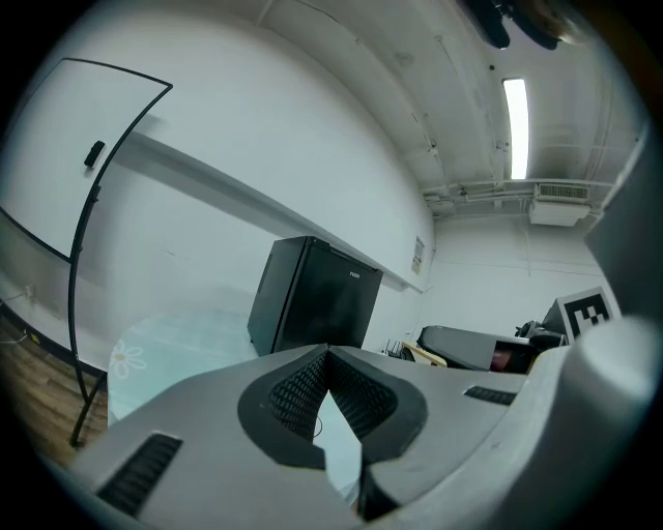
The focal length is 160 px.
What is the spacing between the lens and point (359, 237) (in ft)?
4.444

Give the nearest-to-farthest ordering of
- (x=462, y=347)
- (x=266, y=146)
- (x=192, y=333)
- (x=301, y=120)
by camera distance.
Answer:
(x=462, y=347) → (x=192, y=333) → (x=266, y=146) → (x=301, y=120)

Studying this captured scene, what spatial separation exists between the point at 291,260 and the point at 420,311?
2.961 meters

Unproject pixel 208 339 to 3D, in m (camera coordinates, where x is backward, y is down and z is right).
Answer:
(-0.485, 0.287, -0.477)

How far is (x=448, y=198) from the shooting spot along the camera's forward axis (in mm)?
2209

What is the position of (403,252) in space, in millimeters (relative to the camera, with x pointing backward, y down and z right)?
(-1935, -175, 938)

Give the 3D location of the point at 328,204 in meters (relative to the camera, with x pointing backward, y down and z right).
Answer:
(-1.108, -0.450, -0.019)

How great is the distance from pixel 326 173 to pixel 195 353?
127.1cm

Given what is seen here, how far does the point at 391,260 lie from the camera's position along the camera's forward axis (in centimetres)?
173.6

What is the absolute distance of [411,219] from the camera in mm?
2079

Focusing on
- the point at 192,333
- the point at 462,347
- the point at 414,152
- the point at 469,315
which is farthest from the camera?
the point at 469,315

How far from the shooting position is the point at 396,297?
2.165 m

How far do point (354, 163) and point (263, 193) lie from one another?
90.6 centimetres

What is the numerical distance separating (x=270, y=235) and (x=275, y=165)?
0.448 meters

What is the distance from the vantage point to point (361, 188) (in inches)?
52.23

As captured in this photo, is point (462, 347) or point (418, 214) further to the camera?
point (418, 214)

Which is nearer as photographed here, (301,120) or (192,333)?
(192,333)

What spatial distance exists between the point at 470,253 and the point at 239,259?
3.375 m

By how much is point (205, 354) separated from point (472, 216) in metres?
3.897

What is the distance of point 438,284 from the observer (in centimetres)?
256.0

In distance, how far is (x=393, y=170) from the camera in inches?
66.52

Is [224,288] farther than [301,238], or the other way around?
[224,288]

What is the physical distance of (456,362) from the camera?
9.9 centimetres
